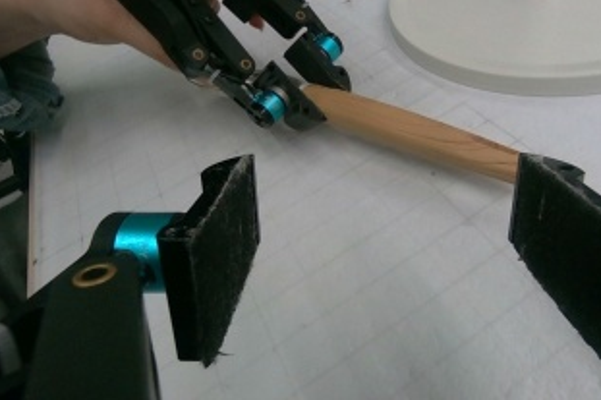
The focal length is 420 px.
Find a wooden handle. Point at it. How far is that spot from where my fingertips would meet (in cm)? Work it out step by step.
Where the fingertips would meet: at (375, 191), depth ≈ 11.2 cm
Wooden handle: at (368, 118), depth ≈ 20.6 cm
Forward = object depth − fingertip depth = 20.6 − 11.2 = 9.4 cm
Right of the fingertips ≈ 0.4 cm
Down from the fingertips ≈ -3.0 cm
Distance = √(forward² + right² + down²) = √(9.4² + 0.4² + (-3.0)²) = 9.9 cm
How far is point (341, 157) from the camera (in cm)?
22.3
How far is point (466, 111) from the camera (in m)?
0.22
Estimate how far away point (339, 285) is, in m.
0.17
